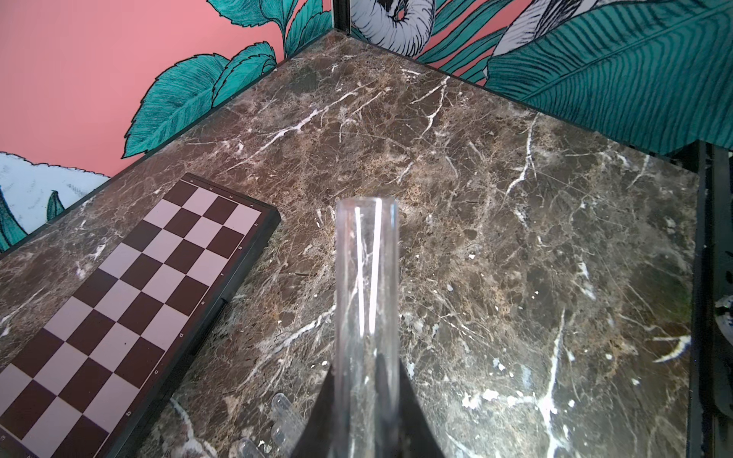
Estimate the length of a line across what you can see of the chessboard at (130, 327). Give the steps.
Physical size ≈ 14.5 cm
Edge pixels: (75, 291), (188, 365)
Apparent size = √((188 - 75)² + (365 - 291)²) = 135 px
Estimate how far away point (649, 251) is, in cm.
33.0
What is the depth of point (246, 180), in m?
0.38
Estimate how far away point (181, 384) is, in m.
0.26
